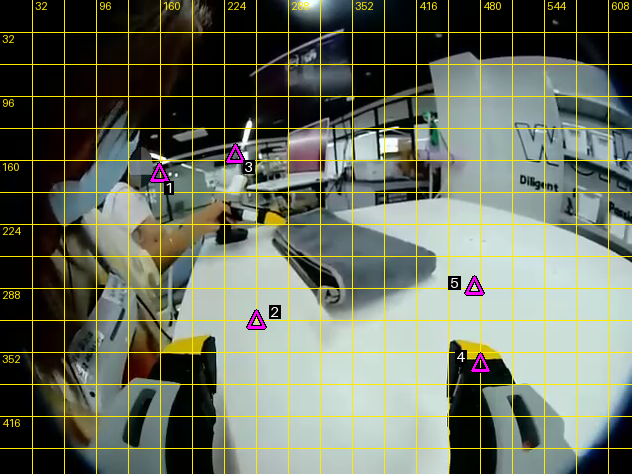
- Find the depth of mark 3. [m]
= 5.376
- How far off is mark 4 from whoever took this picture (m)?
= 0.067
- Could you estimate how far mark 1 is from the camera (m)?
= 4.489
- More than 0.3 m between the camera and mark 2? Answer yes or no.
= No
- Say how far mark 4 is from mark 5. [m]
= 0.242
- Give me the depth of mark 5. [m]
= 0.256
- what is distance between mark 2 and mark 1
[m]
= 6.960
